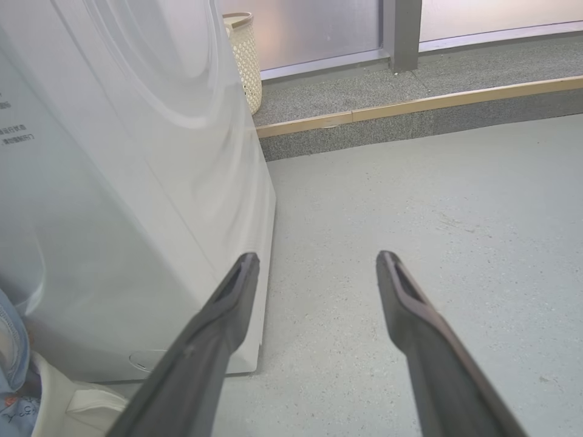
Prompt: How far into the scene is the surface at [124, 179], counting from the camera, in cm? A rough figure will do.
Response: 23 cm

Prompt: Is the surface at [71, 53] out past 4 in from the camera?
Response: Yes

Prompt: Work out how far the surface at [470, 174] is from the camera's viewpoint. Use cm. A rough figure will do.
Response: 73 cm

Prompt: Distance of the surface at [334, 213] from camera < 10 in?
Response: No

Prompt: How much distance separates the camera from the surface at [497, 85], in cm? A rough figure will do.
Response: 81 cm

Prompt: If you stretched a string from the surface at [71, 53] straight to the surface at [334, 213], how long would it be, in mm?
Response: 595 mm

